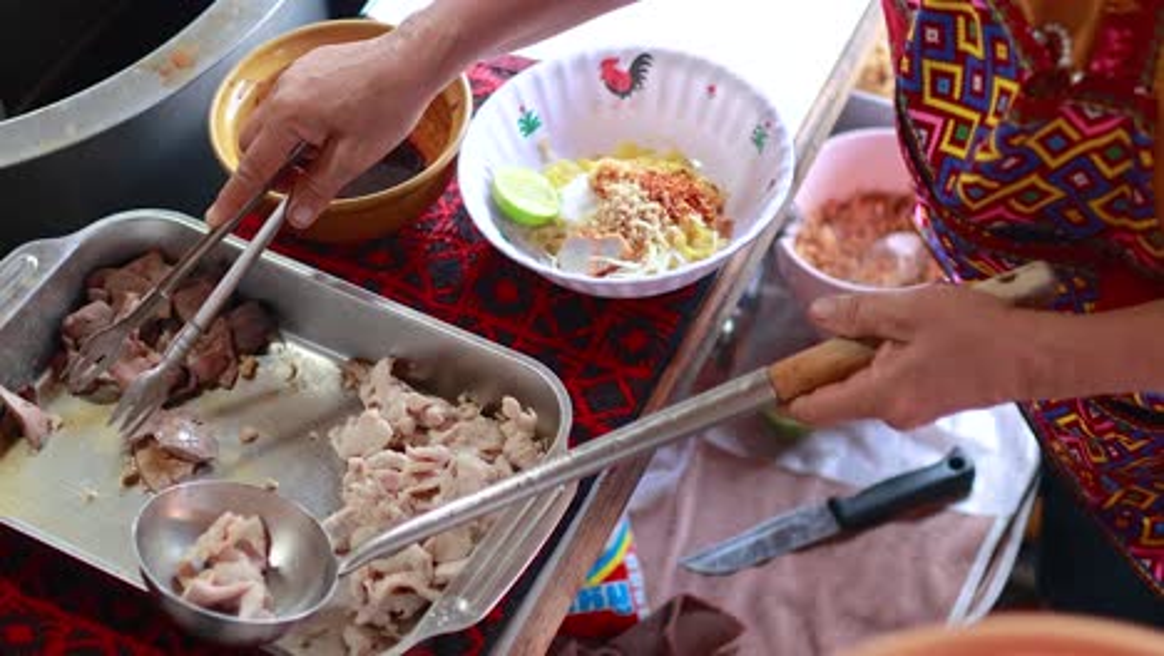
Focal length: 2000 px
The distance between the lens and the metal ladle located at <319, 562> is 94.2 cm.
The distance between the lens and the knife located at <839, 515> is 139.1 cm.
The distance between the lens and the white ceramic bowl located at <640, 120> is 115.1 cm.
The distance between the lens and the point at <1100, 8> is 86.8 cm.
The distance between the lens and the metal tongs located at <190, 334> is 99.9 cm.
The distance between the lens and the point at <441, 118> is 110.8 cm.
